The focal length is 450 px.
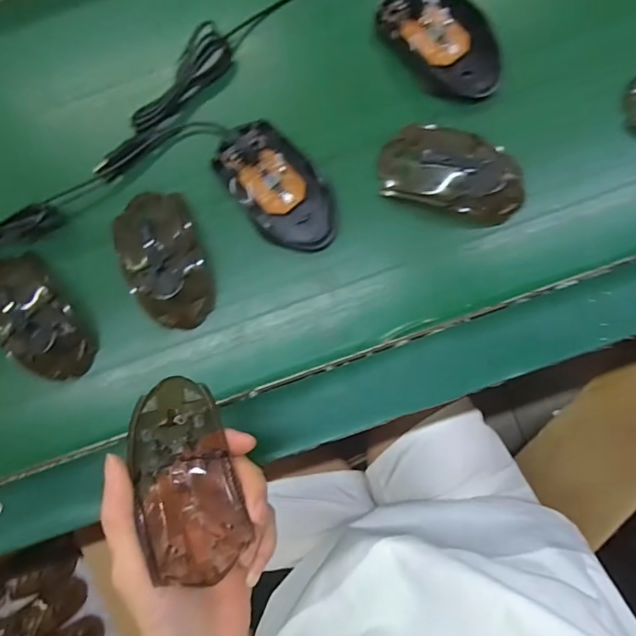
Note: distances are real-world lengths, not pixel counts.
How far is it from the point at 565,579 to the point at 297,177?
0.446 m

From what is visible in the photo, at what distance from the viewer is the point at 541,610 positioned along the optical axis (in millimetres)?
283

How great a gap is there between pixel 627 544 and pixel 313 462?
0.799 metres

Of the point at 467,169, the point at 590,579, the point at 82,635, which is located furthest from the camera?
the point at 82,635

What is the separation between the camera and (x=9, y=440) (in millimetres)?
502

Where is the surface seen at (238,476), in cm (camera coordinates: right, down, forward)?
(-4.9, 9.8, 28.0)

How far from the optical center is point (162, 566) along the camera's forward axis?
0.242 meters

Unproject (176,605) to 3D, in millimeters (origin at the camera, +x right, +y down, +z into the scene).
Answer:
(-75, 152, 239)

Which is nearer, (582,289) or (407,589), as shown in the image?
(582,289)

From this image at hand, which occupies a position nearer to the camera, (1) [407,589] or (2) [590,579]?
(1) [407,589]

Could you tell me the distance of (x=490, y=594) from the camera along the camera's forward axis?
0.313 meters

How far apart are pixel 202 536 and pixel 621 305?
1.077 feet

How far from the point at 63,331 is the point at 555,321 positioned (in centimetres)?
36.6

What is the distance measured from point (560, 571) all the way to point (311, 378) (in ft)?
1.065

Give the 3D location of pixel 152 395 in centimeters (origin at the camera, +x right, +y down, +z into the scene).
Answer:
(-9.5, 4.5, 26.1)

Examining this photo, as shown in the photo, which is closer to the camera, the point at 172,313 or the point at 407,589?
the point at 172,313

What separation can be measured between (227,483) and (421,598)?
20.5 centimetres

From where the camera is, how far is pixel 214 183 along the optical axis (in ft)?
1.182

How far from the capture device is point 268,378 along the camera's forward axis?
352mm

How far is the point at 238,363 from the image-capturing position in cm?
34.7

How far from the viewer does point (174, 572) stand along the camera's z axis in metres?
0.242

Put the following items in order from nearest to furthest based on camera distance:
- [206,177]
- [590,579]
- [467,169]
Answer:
[467,169] < [206,177] < [590,579]

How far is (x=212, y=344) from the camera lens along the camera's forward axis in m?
0.347
